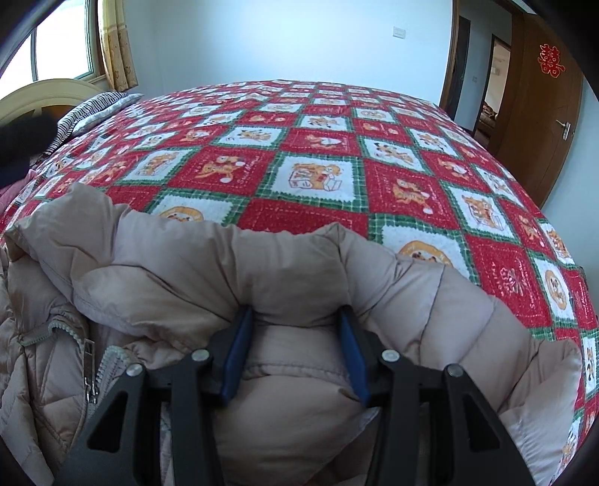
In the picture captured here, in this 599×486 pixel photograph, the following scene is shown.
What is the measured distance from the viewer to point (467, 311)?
87mm

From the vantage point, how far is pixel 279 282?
0.108 m

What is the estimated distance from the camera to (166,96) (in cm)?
79.5

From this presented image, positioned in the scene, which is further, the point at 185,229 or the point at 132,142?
the point at 132,142

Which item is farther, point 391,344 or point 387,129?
point 387,129

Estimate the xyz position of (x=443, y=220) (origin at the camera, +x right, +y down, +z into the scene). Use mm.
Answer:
(138, -33, 176)

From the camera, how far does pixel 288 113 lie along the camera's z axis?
1.213ft

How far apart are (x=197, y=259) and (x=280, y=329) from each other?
0.055 meters

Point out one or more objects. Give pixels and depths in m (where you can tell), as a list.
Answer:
- jacket (180, 269): 0.107 m
- window (56, 49)

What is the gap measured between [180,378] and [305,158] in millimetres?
233

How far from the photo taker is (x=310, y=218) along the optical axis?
0.565 ft

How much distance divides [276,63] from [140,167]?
5.800ft

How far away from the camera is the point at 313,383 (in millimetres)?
88

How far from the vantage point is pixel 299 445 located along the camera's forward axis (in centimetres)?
6.8

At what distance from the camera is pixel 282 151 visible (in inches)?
9.75

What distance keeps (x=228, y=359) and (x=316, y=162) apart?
213 millimetres

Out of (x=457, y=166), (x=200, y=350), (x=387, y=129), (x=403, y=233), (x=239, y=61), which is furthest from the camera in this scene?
(x=239, y=61)

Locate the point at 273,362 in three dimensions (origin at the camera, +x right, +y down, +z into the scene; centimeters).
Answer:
(-0.9, 5.0, 9.9)
